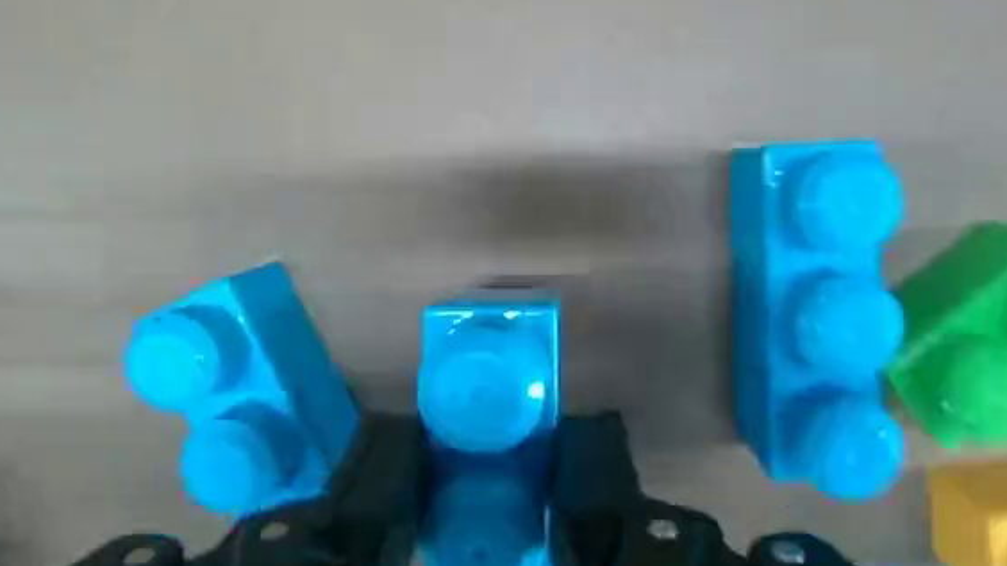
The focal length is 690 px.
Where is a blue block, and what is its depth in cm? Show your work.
Pixel: (815, 206)
Edges: (816, 143), (816, 486)
Apparent span = 486 - 143 = 343 px
Real span ≈ 9.0 cm
Distance from the camera = focal length * real span / apparent span = 690 * 9.0 / 343 = 18.1 cm
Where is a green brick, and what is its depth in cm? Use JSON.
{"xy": [1006, 307], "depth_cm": 18.7}
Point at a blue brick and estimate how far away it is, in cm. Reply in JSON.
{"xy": [490, 354], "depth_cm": 13.0}
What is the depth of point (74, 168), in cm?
23.5
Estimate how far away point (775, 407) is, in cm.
19.1
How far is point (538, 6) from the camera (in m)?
0.22
